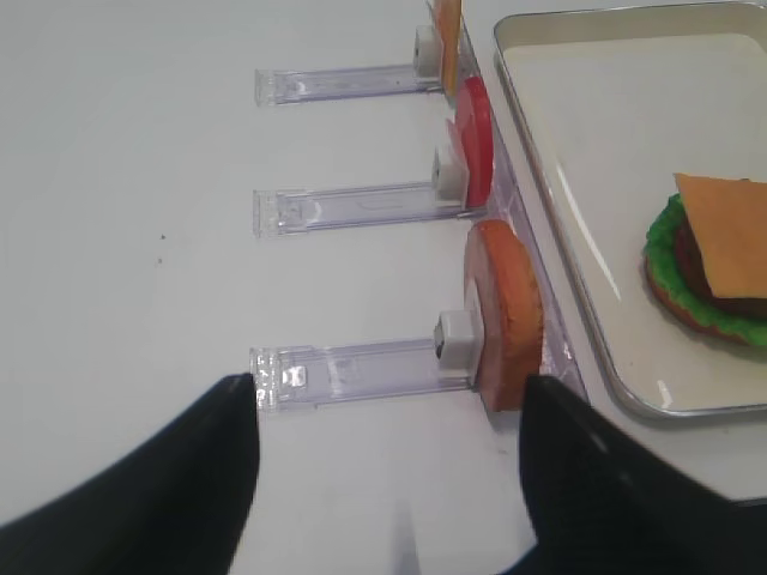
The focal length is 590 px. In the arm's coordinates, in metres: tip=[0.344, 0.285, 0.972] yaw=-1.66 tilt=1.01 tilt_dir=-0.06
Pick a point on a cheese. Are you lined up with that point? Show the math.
Cheese: pixel (725, 210)
Going straight down, the gripper lands at: (404, 567)
Offset right in the image: about 0.191 m
Offset up in the image: about 0.173 m
Image right, in the arm's axes = (cos(yaw), sin(yaw)) = (cos(-1.66), sin(-1.66)) = (-0.089, -0.996)
Image up, in the arm's axes = (-sin(yaw), cos(yaw)) = (0.996, -0.089)
Move = offset right * image right + offset up * image up = 0.191 * (-0.089, -0.996) + 0.173 * (0.996, -0.089) = (0.155, -0.206) m
Goal = tip + move = (0.344, 0.285) + (0.155, -0.206) = (0.499, 0.079) m
Length of the move = sqrt(0.155^2 + (-0.206)^2) = 0.258 m
Lined up (within 0.02 m)? 0.258 >= 0.02, so no
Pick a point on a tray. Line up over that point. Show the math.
Tray: pixel (629, 96)
Going straight down, the gripper lands at: (404, 567)
Offset right in the image: about 0.194 m
Offset up in the image: about 0.339 m
Image right, in the arm's axes = (cos(yaw), sin(yaw)) = (cos(-1.66), sin(-1.66)) = (-0.089, -0.996)
Image up, in the arm's axes = (-sin(yaw), cos(yaw)) = (0.996, -0.089)
Move = offset right * image right + offset up * image up = 0.194 * (-0.089, -0.996) + 0.339 * (0.996, -0.089) = (0.320, -0.223) m
Goal = tip + move = (0.344, 0.285) + (0.320, -0.223) = (0.664, 0.062) m
Length of the move = sqrt(0.320^2 + (-0.223)^2) = 0.390 m
Already lined up (within 0.02 m)? 0.390 >= 0.02, so no
